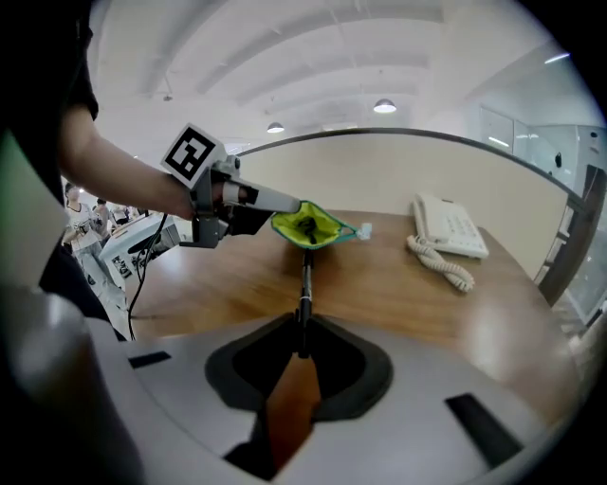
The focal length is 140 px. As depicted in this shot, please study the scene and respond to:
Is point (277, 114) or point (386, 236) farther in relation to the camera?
point (277, 114)

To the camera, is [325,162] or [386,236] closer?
[386,236]

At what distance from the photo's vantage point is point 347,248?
29.2cm

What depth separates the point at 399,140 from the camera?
1.068 feet

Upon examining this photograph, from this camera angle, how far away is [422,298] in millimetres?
160

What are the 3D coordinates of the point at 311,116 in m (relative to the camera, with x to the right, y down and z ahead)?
(0.181, -4.495, 4.035)

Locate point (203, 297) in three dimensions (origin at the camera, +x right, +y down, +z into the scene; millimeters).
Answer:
(-174, 92, 204)

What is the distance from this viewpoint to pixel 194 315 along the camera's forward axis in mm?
171

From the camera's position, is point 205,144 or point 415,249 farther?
point 415,249

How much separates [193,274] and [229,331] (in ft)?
0.925

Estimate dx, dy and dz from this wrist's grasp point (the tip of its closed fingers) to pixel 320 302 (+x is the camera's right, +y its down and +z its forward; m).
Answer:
(0.026, 0.027, 0.079)

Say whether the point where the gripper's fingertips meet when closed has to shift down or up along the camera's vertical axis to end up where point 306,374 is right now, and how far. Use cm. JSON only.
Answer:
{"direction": "down", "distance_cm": 7.2}

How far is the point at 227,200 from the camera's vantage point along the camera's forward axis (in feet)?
0.543

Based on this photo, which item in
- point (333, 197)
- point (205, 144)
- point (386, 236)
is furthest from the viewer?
point (333, 197)

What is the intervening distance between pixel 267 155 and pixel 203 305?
1.859 ft

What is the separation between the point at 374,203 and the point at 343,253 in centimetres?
28.0

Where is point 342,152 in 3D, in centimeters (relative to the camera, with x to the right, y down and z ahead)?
(11.9, -29.7, 41.4)

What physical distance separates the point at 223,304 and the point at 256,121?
558.5cm

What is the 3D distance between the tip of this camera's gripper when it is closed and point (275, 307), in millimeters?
92

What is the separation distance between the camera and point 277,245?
0.334 meters

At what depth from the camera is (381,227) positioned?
1.180ft

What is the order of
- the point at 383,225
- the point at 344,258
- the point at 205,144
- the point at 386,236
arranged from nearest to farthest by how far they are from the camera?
the point at 205,144 < the point at 344,258 < the point at 386,236 < the point at 383,225

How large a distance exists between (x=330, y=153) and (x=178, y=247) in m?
0.612

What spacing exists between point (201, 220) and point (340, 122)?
5.817 metres

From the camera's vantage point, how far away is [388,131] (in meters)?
0.332

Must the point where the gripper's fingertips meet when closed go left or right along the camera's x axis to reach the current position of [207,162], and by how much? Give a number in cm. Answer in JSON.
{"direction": "left", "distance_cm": 10.4}

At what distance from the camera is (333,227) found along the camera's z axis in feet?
0.707
